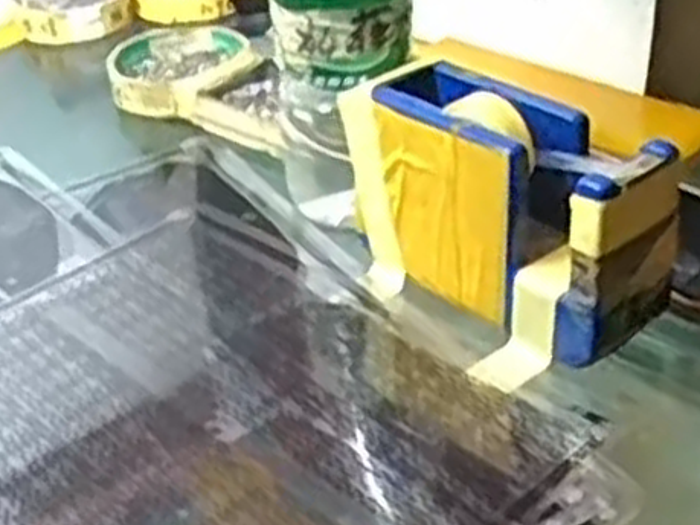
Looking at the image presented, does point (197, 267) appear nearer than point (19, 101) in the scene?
Yes

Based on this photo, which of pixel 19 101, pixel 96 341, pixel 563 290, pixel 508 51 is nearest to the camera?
pixel 563 290

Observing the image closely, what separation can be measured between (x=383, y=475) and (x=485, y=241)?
104 millimetres

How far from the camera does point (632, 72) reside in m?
0.611

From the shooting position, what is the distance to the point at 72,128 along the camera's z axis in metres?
0.816

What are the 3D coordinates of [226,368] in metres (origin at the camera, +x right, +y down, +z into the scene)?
(-0.049, 0.042, 0.433)

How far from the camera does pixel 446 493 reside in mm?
364

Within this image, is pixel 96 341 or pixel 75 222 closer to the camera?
pixel 96 341

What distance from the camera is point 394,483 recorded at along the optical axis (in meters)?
0.370

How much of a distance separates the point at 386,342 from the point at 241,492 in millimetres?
98

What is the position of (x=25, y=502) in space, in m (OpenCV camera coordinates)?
(-0.112, 0.083, 0.376)

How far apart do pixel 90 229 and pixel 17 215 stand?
4.4cm

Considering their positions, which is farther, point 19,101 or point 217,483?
point 19,101

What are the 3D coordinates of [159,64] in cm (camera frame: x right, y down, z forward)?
(-12.0, -12.4, 70.0)

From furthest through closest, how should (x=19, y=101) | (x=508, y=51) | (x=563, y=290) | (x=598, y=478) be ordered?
(x=19, y=101) > (x=508, y=51) > (x=563, y=290) > (x=598, y=478)

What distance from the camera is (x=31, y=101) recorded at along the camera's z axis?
0.801 m

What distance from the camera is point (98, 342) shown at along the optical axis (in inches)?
17.92

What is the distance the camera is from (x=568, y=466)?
370 millimetres

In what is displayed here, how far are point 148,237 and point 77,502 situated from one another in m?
0.178

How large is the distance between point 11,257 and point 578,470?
11.43 inches

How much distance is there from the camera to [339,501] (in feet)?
1.198

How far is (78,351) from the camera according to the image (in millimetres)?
449

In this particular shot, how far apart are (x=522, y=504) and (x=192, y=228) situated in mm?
233
